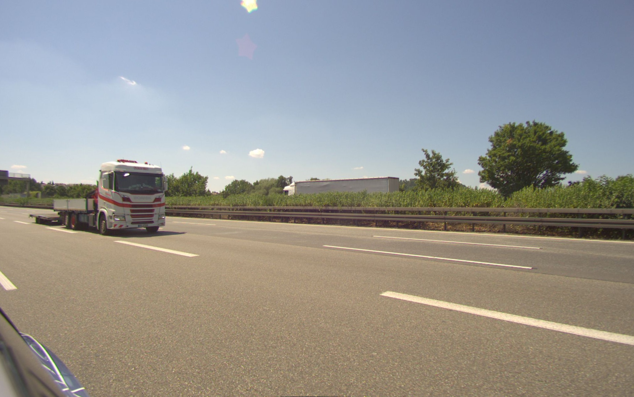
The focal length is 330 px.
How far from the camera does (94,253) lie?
10310 millimetres

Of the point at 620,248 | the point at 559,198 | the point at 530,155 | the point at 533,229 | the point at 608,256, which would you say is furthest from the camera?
the point at 530,155

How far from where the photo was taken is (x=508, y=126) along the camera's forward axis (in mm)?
37026

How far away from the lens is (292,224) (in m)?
24.1

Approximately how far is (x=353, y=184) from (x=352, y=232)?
21.5m

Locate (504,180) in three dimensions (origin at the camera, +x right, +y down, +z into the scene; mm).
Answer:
(20179, -1743, 34638)

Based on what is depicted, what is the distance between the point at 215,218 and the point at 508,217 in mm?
24612

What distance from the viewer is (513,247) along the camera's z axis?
35.4 feet

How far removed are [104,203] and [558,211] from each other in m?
20.9

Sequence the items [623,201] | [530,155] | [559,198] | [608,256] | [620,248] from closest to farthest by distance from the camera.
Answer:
[608,256], [620,248], [623,201], [559,198], [530,155]

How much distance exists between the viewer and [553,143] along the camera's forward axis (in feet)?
106

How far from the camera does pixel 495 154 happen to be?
34.4m

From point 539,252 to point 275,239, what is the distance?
932cm

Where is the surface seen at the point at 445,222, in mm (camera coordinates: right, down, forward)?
(6628, 1212, 16355)

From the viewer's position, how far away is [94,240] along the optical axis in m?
14.2

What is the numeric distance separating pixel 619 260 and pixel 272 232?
1333 centimetres

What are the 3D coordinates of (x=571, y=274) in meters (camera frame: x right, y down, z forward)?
(5.38, 1.54, 6.83)

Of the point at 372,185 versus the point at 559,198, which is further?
the point at 372,185

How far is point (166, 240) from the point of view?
1420 centimetres

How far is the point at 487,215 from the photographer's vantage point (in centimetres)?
1769

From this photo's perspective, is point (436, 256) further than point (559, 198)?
No

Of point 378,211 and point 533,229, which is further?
point 378,211

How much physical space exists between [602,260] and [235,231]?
15267mm
